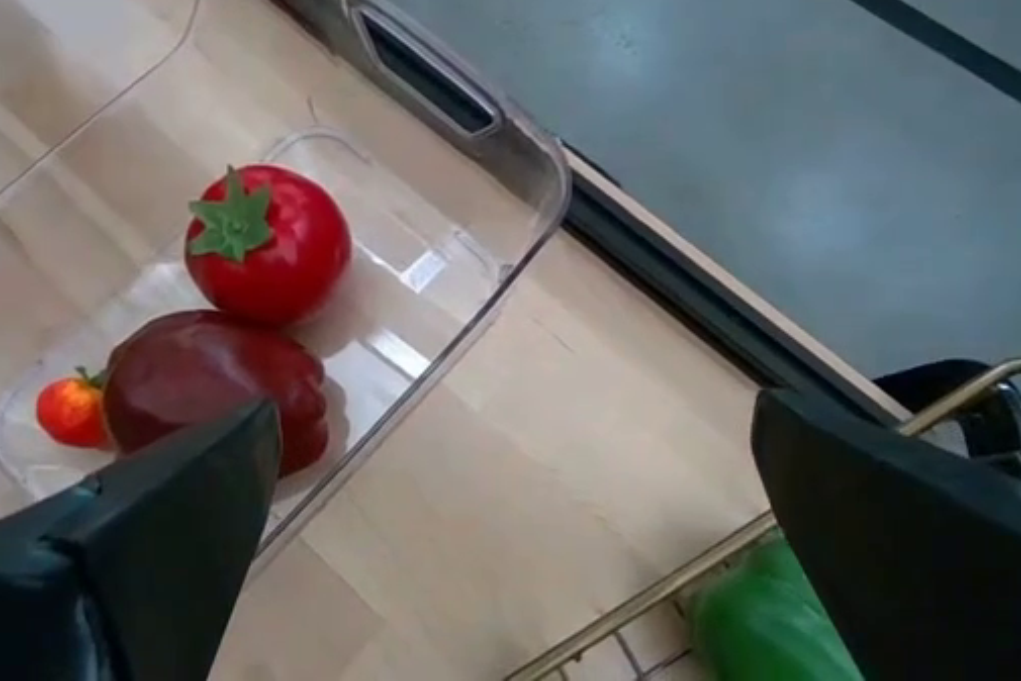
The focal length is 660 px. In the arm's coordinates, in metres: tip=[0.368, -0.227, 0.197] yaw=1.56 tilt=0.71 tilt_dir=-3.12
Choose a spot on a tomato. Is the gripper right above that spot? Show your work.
Tomato: pixel (71, 415)
Going straight down, the gripper lands at: (478, 508)
Offset right in the picture ≈ -0.173 m
Offset up in the picture ≈ 0.035 m
Picture right, in the arm's axes = (cos(yaw), sin(yaw)) = (cos(1.56), sin(1.56)) = (0.011, 1.000)
Picture up, in the arm's axes = (-sin(yaw), cos(yaw)) = (-1.000, 0.011)
Move = offset right × picture right + offset up × picture up = -0.173 × (0.011, 1.000) + 0.035 × (-1.000, 0.011) = (-0.037, -0.173) m
Goal = tip + move = (0.368, -0.227) + (-0.037, -0.173) = (0.331, -0.400) m
Length of the move = √((-0.037)² + (-0.173)²) = 0.177 m
Lined up (within 0.02 m)? 0.177 ≥ 0.02, so no
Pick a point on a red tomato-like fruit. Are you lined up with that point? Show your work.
Red tomato-like fruit: pixel (269, 239)
Going straight down, the gripper lands at: (478, 508)
Offset right in the picture ≈ -0.083 m
Offset up in the picture ≈ 0.097 m
Picture right, in the arm's axes = (cos(yaw), sin(yaw)) = (cos(1.56), sin(1.56)) = (0.011, 1.000)
Picture up, in the arm's axes = (-sin(yaw), cos(yaw)) = (-1.000, 0.011)
Move = offset right × picture right + offset up × picture up = -0.083 × (0.011, 1.000) + 0.097 × (-1.000, 0.011) = (-0.098, -0.082) m
Goal = tip + move = (0.368, -0.227) + (-0.098, -0.082) = (0.270, -0.309) m
Length of the move = √((-0.098)² + (-0.082)²) = 0.128 m
Lined up (within 0.02 m)? 0.128 ≥ 0.02, so no
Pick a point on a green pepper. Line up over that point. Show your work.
Green pepper: pixel (767, 639)
Going straight down, the gripper lands at: (478, 508)
Offset right in the picture ≈ 0.098 m
Offset up in the picture ≈ -0.047 m
Picture right, in the arm's axes = (cos(yaw), sin(yaw)) = (cos(1.56), sin(1.56)) = (0.011, 1.000)
Picture up, in the arm's axes = (-sin(yaw), cos(yaw)) = (-1.000, 0.011)
Move = offset right × picture right + offset up × picture up = 0.098 × (0.011, 1.000) + (-0.047) × (-1.000, 0.011) = (0.048, 0.097) m
Goal = tip + move = (0.368, -0.227) + (0.048, 0.097) = (0.416, -0.130) m
Length of the move = √(0.048² + 0.097²) = 0.108 m
Lined up to begin with (within 0.02 m)? 0.108 ≥ 0.02, so no
